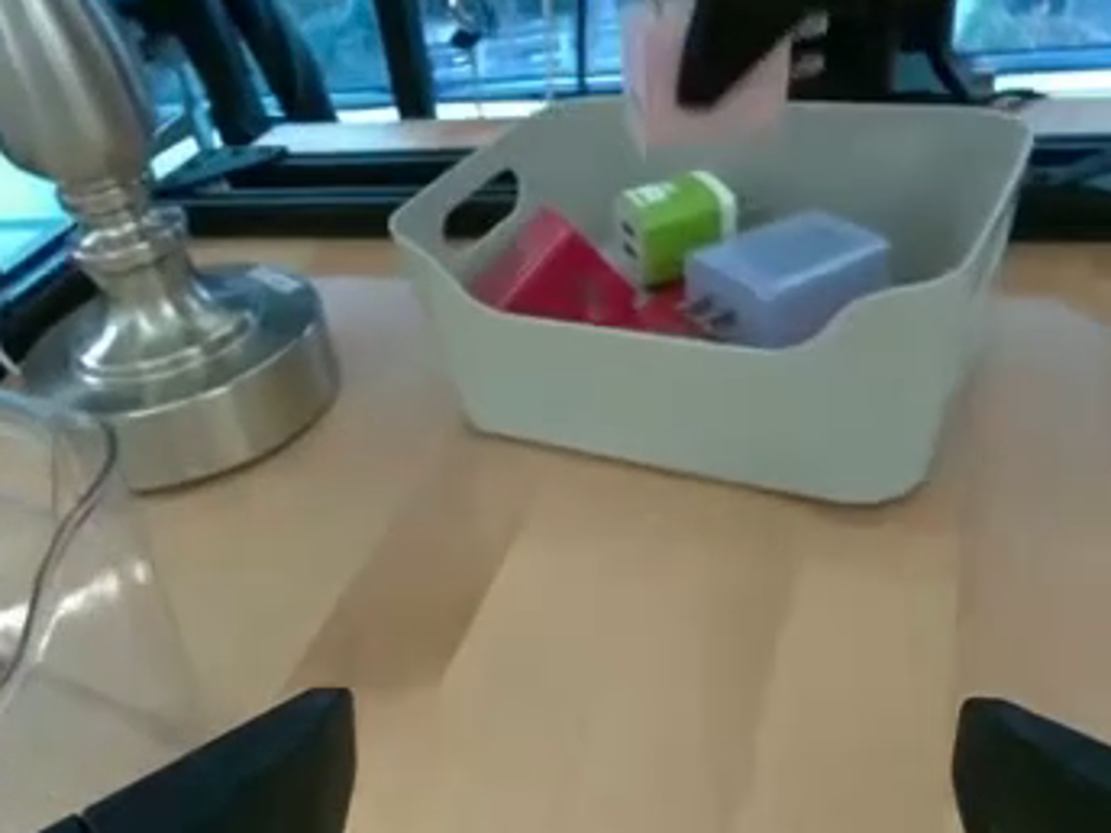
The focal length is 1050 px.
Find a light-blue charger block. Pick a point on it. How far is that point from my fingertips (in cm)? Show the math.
Where the fingertips would meet: pixel (648, 738), depth ≈ 11.0 cm
Light-blue charger block: pixel (776, 282), depth ≈ 34.2 cm
Ahead = object depth - fingertip depth = 34.2 - 11.0 = 23.2 cm
Right of the fingertips ≈ 6.3 cm
Down from the fingertips ≈ -10.9 cm
Distance = sqrt(ahead^2 + right^2 + down^2) = sqrt(23.2^2 + 6.3^2 + (-10.9)^2) = 26.4 cm
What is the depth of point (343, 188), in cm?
60.1
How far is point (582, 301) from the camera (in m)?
0.379
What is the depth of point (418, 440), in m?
0.408
